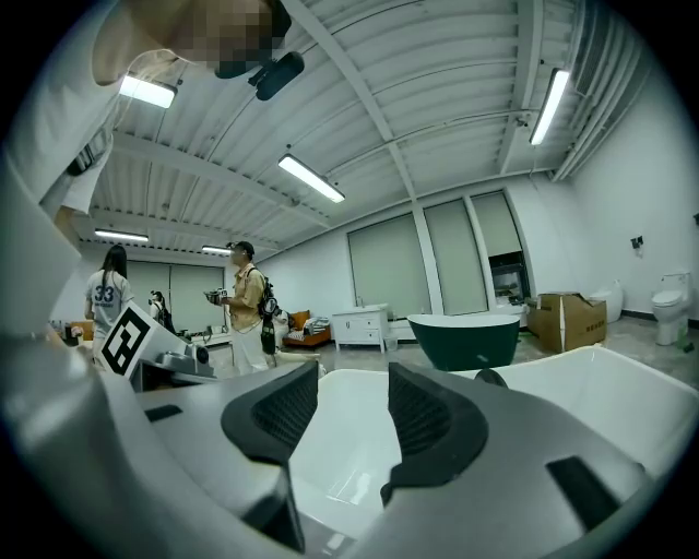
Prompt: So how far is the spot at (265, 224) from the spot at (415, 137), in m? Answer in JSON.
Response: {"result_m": 3.315}

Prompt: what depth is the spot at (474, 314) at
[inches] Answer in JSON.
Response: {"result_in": 97.2}

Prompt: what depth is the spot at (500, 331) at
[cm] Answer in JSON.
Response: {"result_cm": 123.8}

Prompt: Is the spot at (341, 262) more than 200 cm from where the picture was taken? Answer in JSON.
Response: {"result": true}

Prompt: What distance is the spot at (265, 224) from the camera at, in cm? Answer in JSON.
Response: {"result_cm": 337.2}

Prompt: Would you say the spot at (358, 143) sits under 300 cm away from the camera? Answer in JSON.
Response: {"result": true}

